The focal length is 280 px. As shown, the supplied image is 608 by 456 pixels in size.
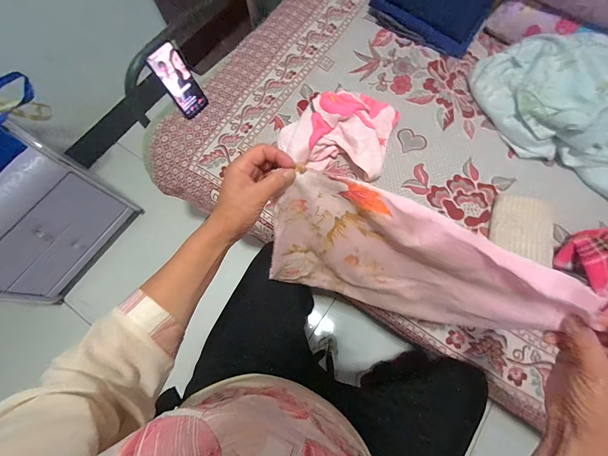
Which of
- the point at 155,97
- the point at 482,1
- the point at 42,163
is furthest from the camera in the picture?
the point at 155,97

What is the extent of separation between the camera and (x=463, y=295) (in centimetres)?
37.5

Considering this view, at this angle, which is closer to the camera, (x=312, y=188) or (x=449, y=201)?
(x=312, y=188)

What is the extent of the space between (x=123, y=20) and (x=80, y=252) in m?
0.910

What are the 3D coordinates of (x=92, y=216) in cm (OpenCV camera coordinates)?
(-73.1, -4.0, 100.5)

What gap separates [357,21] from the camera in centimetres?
85.0

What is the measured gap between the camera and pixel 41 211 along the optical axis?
0.856 m

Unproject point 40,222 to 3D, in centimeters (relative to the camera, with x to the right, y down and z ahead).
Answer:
(-78.5, -1.7, 87.0)

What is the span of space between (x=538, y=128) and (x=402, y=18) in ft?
1.615

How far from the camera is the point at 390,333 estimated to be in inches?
39.50

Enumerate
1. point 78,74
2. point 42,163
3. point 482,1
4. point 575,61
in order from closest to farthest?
point 575,61 → point 482,1 → point 42,163 → point 78,74

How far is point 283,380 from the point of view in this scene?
1.439 ft

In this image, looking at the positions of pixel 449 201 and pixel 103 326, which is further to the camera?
pixel 449 201

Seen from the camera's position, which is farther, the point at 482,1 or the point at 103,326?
the point at 482,1

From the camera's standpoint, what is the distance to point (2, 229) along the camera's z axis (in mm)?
801

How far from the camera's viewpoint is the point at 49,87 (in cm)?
98.2

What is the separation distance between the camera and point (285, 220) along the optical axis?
15.62 inches

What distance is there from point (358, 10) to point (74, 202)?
1069 millimetres

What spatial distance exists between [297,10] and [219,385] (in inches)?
39.12

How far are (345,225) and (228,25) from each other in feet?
2.463

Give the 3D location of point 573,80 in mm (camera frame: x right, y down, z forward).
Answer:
(584, -318, 600)

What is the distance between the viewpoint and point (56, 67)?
0.957 m

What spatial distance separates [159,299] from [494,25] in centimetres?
105.2
